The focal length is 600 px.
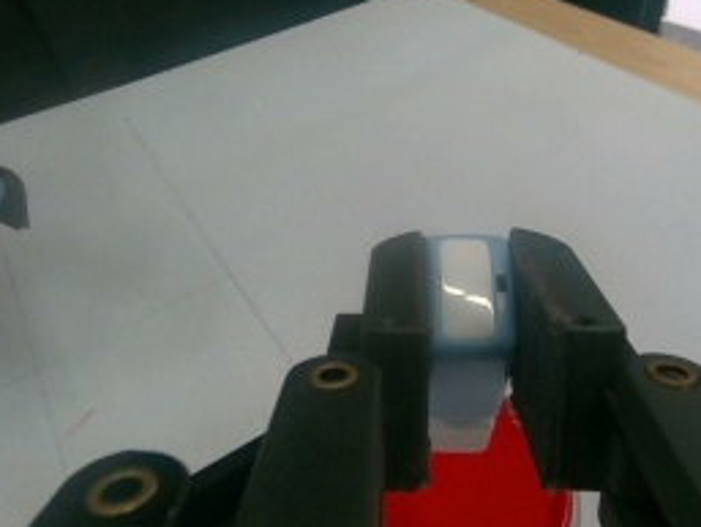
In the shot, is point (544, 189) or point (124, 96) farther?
point (124, 96)

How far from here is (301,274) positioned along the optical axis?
0.294 meters

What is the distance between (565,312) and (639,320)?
0.637 feet

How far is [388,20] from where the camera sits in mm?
490

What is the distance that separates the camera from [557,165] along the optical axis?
1.064 ft

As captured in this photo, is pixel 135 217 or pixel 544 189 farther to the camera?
pixel 135 217

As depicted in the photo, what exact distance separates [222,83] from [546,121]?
0.239m

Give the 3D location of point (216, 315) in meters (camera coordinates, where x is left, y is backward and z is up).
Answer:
(0.061, -0.283, -0.024)

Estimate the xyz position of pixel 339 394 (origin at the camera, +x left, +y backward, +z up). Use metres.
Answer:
(0.001, -0.068, -0.015)

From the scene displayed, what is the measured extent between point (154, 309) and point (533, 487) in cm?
19.0

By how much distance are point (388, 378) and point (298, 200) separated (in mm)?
266

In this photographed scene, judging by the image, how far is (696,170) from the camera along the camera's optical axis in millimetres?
304

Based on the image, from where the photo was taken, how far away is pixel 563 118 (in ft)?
1.166

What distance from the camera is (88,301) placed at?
11.90 inches

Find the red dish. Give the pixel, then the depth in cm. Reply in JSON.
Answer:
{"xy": [478, 506], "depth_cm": 18.8}

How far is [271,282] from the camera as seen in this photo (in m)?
0.293

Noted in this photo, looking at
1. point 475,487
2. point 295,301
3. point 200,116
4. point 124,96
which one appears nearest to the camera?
point 475,487

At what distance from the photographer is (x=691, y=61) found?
16.55 inches
